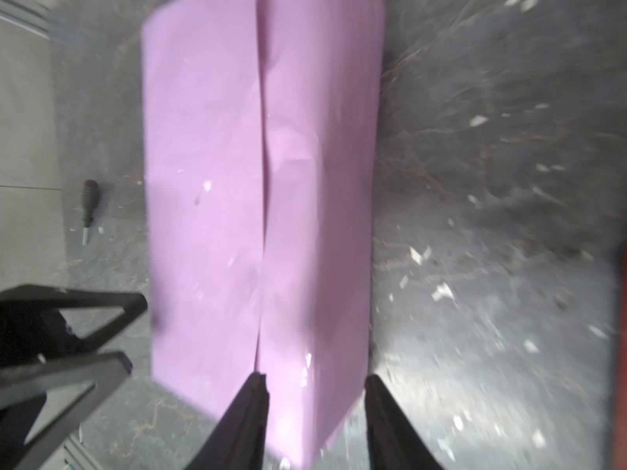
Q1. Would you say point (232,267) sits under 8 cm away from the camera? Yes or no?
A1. no

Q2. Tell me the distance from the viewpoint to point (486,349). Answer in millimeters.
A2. ~146 mm

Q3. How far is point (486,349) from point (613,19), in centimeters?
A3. ~15.4 cm

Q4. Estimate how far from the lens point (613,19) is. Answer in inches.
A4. ~4.5 in

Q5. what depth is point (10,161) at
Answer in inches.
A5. ~18.3 in

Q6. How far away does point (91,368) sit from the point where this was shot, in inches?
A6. ~5.4 in

